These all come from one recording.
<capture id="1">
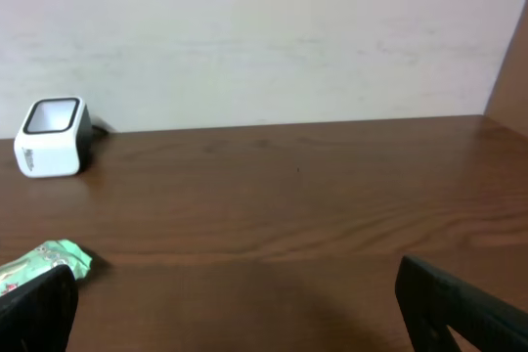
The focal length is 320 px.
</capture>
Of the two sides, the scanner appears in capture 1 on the left.
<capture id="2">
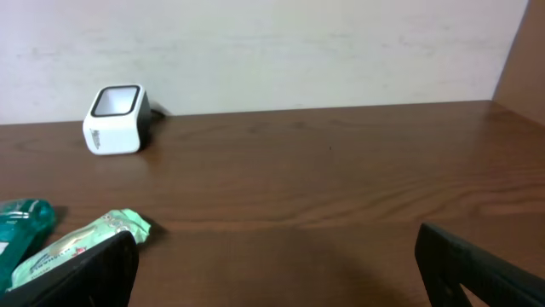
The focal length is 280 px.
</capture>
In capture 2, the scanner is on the left.
